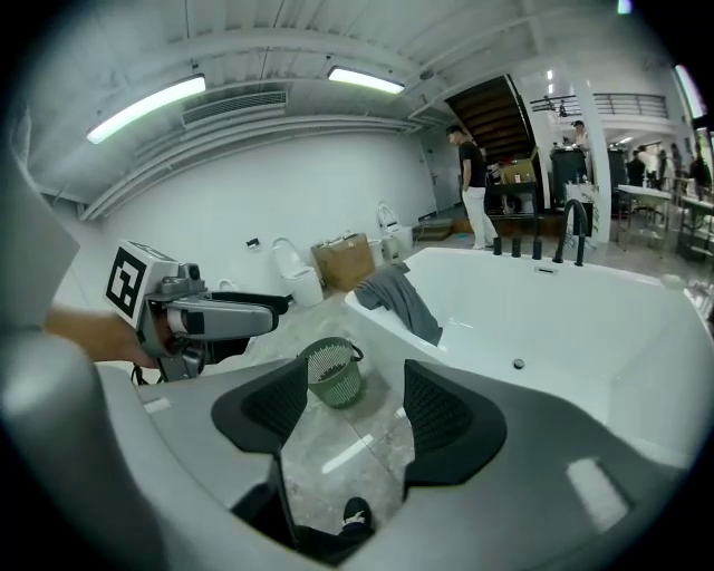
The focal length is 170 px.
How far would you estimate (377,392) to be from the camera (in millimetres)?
870

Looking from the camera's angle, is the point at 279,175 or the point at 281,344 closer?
the point at 281,344

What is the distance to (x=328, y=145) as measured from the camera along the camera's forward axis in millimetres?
2446

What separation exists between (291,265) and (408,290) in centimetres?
182.9

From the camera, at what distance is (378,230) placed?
3.245 m

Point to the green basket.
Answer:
[335, 370]

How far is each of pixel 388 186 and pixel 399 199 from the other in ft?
1.251

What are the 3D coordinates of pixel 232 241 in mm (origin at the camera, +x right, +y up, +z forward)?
(-1751, 532, 2016)

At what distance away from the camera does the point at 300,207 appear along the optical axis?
95.77 inches

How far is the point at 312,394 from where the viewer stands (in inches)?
38.08

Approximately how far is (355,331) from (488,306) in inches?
40.95

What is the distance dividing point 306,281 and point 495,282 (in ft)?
6.229

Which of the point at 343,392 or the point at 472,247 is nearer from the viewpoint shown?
the point at 343,392

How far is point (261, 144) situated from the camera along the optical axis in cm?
190.1

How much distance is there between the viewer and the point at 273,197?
220.2 centimetres

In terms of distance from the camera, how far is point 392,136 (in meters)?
3.075

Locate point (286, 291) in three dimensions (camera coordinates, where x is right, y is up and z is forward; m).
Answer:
(-1.127, -0.191, 2.528)

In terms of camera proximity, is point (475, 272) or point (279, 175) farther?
point (279, 175)
